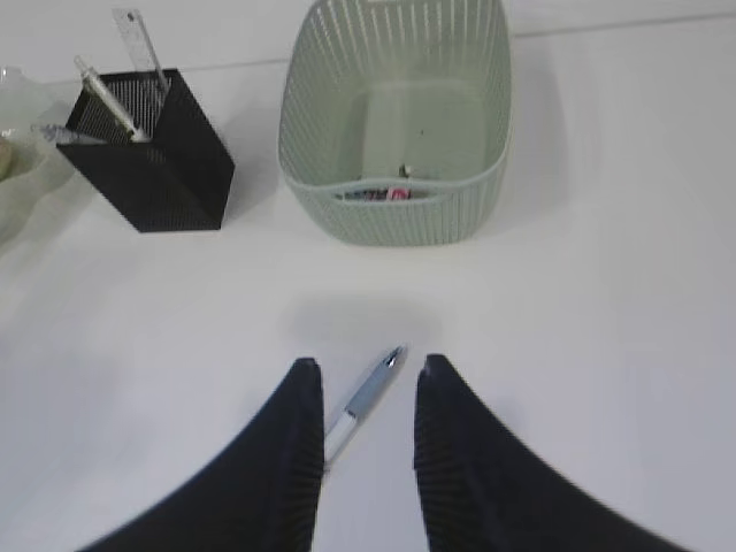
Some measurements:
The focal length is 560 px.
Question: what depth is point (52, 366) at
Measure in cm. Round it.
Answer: 42 centimeters

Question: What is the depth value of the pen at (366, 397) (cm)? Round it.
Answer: 36 centimeters

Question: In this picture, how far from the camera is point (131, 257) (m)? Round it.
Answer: 0.46 meters

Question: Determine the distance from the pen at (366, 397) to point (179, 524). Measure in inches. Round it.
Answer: 12 inches

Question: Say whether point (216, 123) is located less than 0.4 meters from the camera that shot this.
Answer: Nope

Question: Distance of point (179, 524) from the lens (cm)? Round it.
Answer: 6 centimeters

